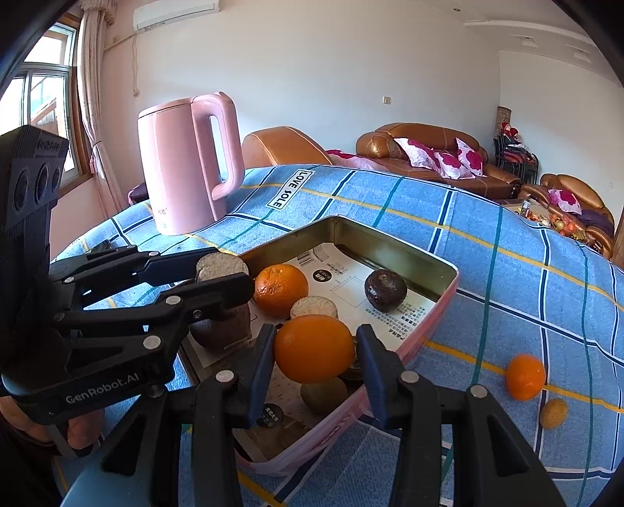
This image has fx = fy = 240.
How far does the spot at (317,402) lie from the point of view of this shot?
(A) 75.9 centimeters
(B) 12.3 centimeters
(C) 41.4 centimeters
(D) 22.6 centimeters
(B) 12.3 centimeters
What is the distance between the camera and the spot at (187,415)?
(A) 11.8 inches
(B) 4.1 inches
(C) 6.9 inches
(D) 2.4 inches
(D) 2.4 inches
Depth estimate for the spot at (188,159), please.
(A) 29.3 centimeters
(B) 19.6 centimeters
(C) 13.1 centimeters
(A) 29.3 centimeters
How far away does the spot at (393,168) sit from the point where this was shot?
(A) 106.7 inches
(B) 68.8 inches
(B) 68.8 inches
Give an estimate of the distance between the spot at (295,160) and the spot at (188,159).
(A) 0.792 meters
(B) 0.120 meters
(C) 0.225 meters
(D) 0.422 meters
(A) 0.792 meters
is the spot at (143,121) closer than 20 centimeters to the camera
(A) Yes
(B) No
(B) No
